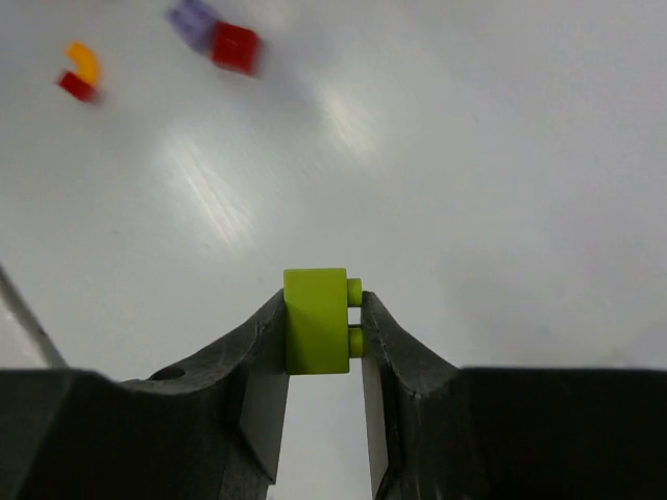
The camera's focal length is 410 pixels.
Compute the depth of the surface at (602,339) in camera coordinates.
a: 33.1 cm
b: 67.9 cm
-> a
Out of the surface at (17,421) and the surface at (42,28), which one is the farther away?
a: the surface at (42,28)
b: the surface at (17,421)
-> a
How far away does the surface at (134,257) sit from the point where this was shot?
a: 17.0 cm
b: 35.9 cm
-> b
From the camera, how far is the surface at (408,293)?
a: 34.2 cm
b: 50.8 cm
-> a
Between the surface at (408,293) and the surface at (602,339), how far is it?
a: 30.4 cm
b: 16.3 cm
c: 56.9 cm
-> b
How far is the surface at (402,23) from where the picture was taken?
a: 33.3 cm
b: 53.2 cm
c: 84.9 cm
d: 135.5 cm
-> a
